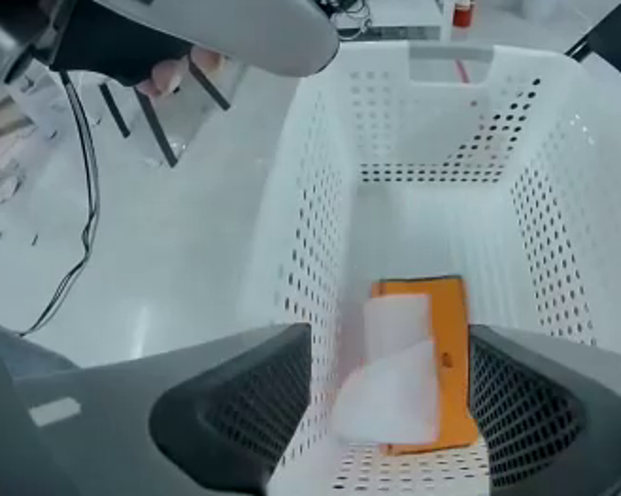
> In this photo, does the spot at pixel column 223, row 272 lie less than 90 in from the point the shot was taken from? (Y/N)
Y
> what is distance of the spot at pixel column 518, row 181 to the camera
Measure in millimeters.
The spot at pixel column 518, row 181 sits about 288 mm away.
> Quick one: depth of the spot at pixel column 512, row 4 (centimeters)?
I'd say 107.5 cm.
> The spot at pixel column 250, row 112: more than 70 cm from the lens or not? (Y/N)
Y
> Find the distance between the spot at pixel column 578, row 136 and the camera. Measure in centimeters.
About 16.5 cm.
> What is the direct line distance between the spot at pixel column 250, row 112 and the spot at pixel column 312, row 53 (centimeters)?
Around 120.9 cm, point to point.
